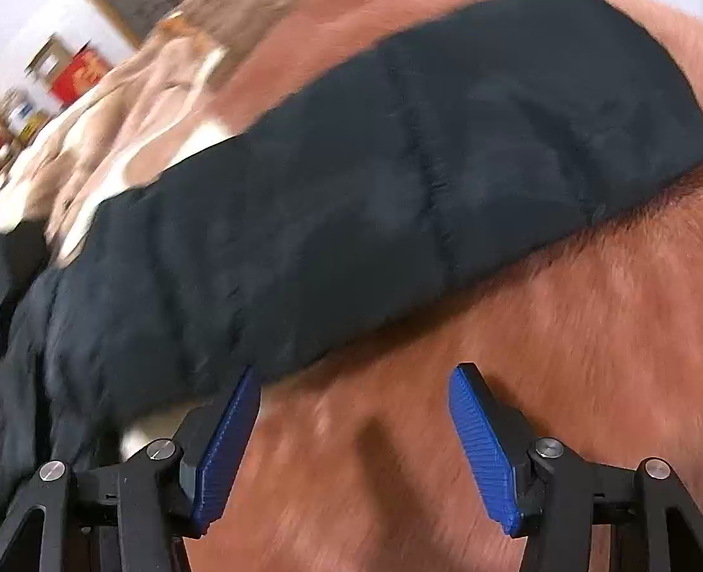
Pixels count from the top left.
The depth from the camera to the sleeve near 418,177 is 131 mm.
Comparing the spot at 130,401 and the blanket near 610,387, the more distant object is the spot at 130,401.
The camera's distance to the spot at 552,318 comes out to 113 mm.
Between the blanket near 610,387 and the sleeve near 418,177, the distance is 93 mm.
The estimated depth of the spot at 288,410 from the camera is 170 mm.
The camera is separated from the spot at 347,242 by 143 mm.
